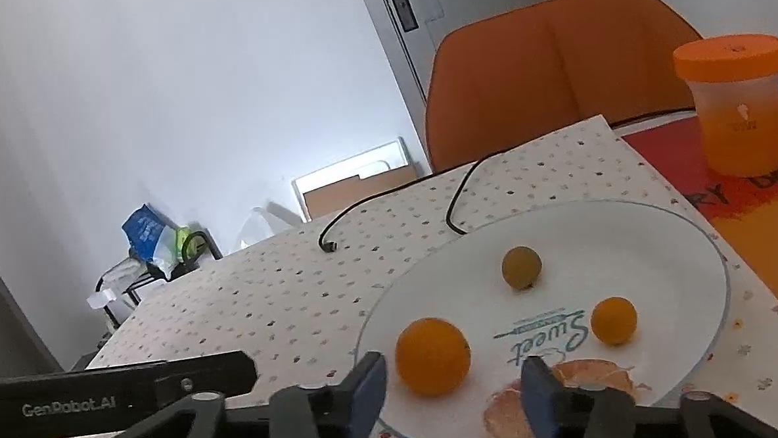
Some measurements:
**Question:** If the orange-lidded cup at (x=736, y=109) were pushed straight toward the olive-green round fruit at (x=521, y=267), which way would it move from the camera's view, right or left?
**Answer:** Left

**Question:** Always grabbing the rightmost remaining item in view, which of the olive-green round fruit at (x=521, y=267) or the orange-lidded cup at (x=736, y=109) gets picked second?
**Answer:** The olive-green round fruit

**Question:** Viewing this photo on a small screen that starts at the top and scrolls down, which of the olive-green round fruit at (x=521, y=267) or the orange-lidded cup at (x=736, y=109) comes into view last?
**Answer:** The olive-green round fruit

